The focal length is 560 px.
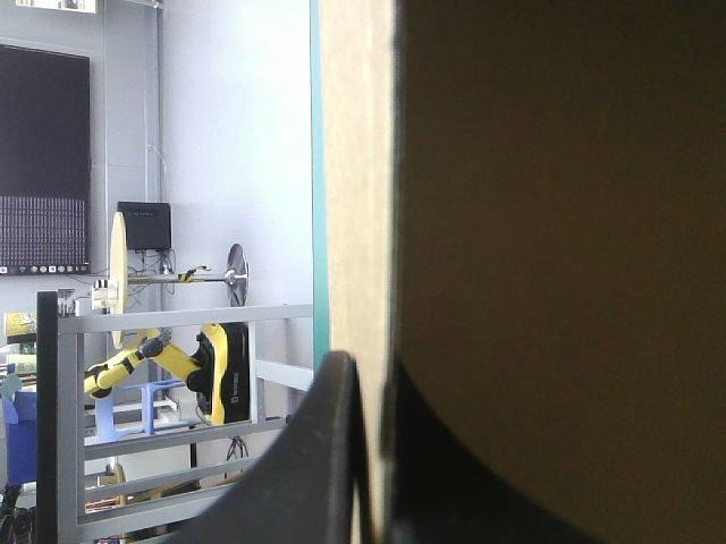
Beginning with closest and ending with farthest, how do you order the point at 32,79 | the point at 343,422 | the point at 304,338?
the point at 343,422 → the point at 304,338 → the point at 32,79

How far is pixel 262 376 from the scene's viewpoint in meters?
2.422

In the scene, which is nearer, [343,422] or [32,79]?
[343,422]

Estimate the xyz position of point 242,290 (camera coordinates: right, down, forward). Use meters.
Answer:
(-0.612, 0.246, 2.957)

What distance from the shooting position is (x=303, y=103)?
2371 mm

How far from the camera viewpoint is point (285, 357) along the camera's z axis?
2374mm

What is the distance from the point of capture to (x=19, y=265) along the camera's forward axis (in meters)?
4.061

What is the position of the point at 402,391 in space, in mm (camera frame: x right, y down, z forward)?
(7, 25, 96)

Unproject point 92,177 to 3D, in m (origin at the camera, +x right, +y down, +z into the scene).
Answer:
(-2.024, -0.510, 4.304)

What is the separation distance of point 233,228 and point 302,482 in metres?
3.099

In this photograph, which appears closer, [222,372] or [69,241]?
[222,372]

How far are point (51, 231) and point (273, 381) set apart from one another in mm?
2700

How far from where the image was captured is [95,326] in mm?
1349

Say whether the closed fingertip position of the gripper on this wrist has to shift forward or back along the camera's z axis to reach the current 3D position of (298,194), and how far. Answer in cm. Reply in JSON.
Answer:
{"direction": "forward", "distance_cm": 227.6}

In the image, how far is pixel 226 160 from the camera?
3.191 meters

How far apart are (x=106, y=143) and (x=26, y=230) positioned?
85.7 cm

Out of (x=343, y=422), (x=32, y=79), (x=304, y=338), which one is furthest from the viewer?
(x=32, y=79)

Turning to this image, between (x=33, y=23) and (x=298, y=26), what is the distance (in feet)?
9.074

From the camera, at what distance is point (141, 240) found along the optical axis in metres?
4.157

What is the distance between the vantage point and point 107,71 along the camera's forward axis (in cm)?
435.4

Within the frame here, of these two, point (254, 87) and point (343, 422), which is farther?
point (254, 87)

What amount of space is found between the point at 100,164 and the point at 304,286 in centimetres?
276.2

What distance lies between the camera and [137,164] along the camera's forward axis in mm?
4471

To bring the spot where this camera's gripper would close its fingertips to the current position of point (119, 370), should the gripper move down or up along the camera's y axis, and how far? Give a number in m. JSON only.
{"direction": "down", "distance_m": 0.518}

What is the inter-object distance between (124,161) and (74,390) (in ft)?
11.480

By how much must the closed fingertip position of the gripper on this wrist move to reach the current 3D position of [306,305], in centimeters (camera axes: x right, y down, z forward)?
(-17.9, 18.0, 181.0)

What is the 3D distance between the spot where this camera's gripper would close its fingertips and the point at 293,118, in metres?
2.425
